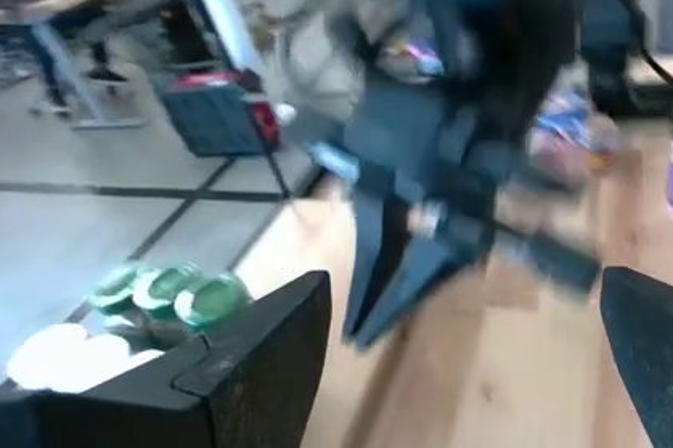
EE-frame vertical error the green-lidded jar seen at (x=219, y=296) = 4.7 inches down
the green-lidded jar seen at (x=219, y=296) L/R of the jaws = left
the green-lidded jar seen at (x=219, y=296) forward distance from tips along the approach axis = 8.0 inches
